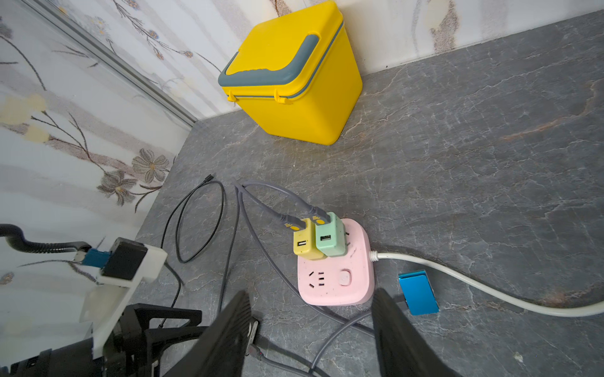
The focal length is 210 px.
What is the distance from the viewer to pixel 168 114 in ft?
2.517

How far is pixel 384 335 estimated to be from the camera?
3.13 inches

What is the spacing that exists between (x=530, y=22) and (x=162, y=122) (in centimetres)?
95.1

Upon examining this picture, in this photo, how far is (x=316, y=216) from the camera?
0.749ft

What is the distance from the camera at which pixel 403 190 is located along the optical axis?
0.296 meters

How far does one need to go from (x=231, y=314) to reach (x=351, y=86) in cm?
38.9

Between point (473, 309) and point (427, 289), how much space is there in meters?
0.047

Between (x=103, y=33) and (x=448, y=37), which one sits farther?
(x=103, y=33)

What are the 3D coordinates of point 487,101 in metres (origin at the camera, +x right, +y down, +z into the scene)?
(0.247, -0.104, 0.290)

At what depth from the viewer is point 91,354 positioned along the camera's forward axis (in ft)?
0.639

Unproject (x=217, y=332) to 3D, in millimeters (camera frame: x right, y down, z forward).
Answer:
(-29, 46, 70)

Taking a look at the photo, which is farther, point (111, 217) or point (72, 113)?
point (111, 217)

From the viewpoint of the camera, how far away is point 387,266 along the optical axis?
0.265 metres

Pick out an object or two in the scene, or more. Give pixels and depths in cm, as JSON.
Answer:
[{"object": "pink power strip", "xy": [336, 287], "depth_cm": 25.6}, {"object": "yellow adapter", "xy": [305, 243], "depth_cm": 25.1}]

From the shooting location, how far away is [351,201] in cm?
32.9

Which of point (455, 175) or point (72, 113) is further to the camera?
point (72, 113)

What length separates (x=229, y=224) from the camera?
45.2 cm

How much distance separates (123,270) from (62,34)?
2.385ft
